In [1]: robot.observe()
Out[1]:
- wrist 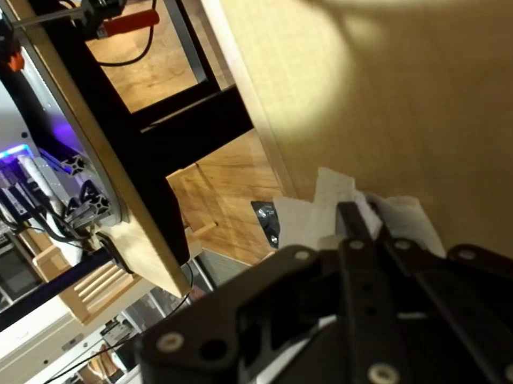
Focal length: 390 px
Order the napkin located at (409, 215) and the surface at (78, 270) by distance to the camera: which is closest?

the napkin located at (409, 215)

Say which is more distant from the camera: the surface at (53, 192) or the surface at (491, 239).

the surface at (53, 192)

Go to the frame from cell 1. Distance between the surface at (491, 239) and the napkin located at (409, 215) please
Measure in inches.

approx. 1.2 inches

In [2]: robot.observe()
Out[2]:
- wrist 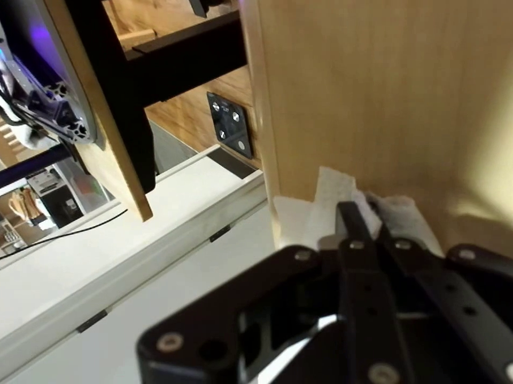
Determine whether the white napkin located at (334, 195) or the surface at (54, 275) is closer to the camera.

the white napkin located at (334, 195)

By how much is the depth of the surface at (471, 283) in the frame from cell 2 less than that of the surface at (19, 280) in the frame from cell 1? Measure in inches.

90.0 inches

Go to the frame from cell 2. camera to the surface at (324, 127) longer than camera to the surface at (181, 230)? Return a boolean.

false

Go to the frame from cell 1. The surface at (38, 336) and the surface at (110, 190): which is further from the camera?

the surface at (38, 336)

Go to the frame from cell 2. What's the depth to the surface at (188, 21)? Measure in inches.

approx. 65.9 inches

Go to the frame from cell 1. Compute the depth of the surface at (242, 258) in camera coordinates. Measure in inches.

approx. 96.0 inches

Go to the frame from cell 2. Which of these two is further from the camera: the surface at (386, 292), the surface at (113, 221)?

the surface at (113, 221)

